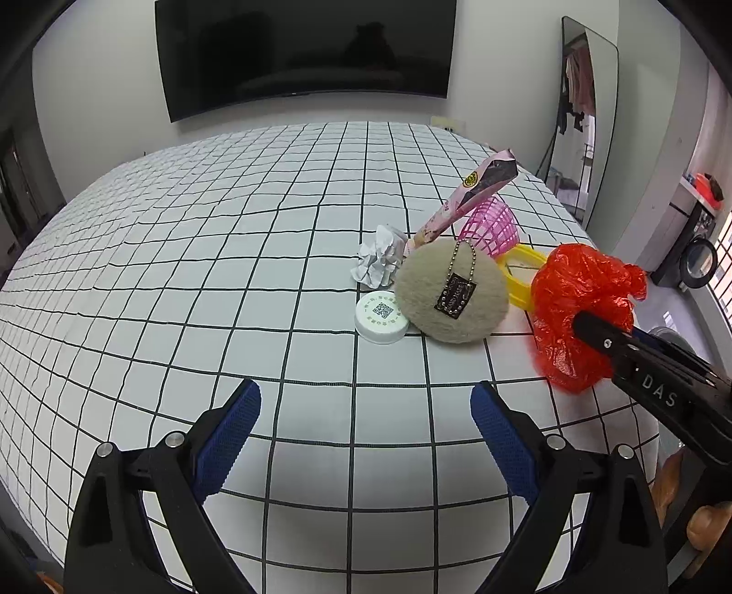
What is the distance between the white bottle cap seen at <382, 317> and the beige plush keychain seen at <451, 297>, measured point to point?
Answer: 2.0 inches
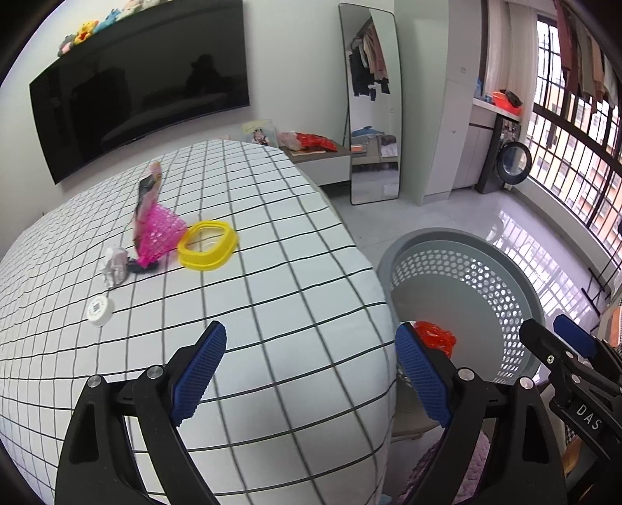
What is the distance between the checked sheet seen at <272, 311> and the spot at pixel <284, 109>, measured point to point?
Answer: 56.5 inches
